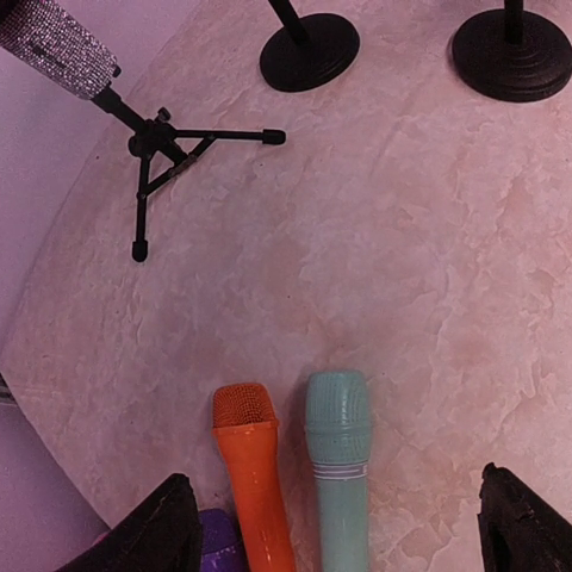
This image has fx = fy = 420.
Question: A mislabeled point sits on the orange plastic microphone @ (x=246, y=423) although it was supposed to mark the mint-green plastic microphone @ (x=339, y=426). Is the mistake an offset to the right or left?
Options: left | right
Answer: left

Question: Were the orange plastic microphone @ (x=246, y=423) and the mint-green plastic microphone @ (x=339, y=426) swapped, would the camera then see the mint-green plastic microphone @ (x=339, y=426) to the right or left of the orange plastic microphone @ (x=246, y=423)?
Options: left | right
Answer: left

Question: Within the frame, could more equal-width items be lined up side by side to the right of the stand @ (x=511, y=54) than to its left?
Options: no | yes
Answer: no

